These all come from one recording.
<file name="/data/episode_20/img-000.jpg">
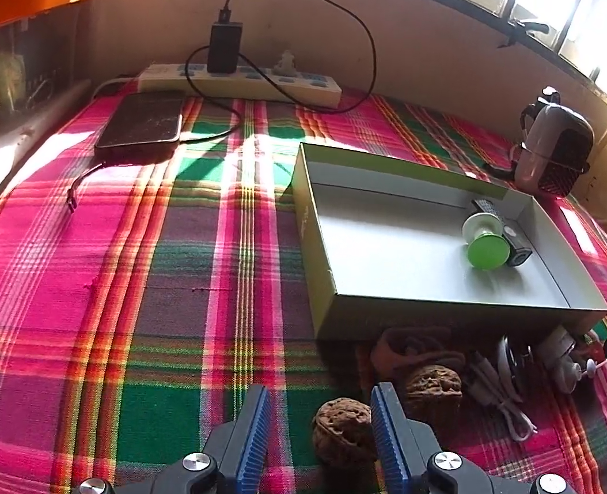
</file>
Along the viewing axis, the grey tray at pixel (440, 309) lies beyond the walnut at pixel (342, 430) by 1.8 inches.
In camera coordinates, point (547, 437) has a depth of 6.0 inches.
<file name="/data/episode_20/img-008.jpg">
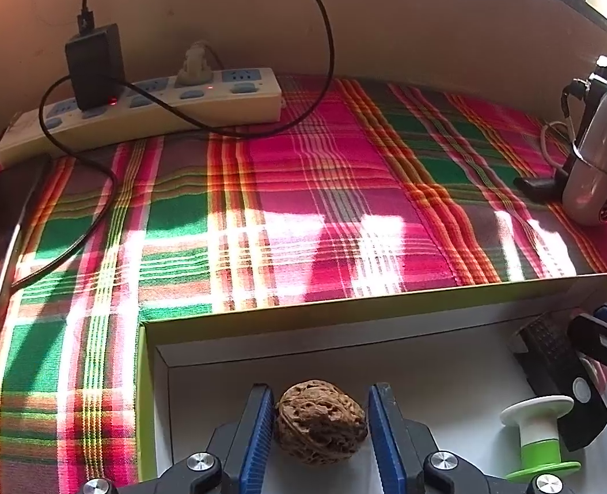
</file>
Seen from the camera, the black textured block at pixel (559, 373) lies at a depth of 4.7 inches.
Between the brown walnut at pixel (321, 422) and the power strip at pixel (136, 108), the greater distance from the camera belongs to the power strip.
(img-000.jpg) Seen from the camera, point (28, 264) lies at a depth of 6.8 inches.
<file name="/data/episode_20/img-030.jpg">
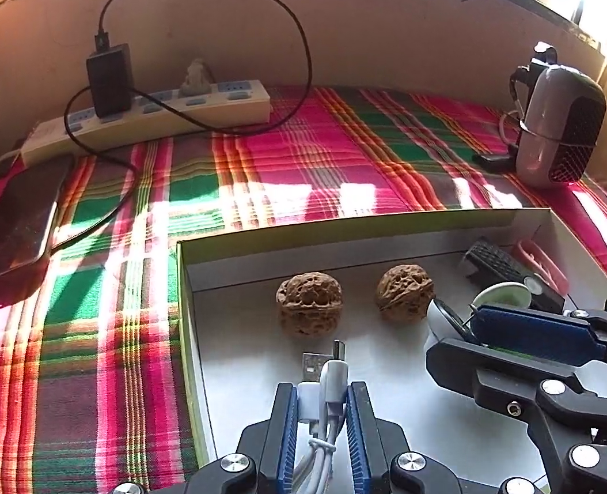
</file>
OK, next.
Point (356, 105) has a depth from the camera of 15.7 inches.
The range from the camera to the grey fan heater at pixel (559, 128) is 9.8 inches.
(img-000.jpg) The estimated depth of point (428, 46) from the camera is 19.4 inches.
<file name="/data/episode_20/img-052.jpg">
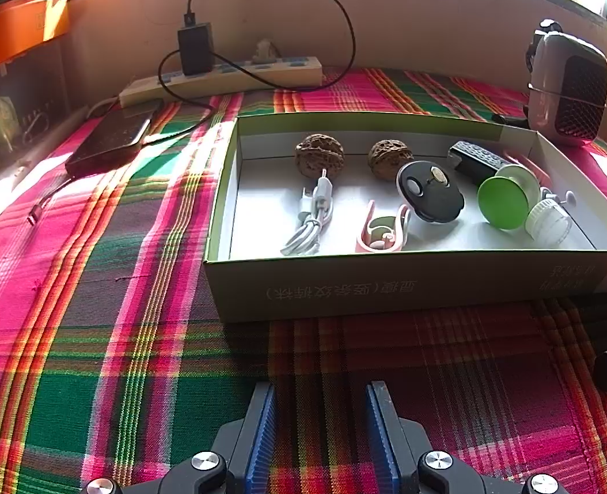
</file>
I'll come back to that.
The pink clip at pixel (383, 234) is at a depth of 6.4 inches.
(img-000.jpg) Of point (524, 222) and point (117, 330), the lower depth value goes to point (117, 330).
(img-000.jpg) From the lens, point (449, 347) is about 7.3 inches away.
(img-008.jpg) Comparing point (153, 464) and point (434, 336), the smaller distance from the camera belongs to point (153, 464).
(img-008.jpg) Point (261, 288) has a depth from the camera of 6.4 inches.
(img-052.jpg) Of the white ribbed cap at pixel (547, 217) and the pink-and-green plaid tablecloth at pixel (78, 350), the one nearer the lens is the pink-and-green plaid tablecloth.
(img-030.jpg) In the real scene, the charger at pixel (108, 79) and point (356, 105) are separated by 10.8 inches, point to point.
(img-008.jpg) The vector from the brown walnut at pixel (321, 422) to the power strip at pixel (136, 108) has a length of 10.3 inches.
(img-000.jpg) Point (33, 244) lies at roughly 7.3 inches from the camera.
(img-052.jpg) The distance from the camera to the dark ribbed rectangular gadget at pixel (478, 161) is 8.4 inches.
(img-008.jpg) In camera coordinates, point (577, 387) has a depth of 4.5 inches.
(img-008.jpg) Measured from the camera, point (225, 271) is 6.6 inches away.
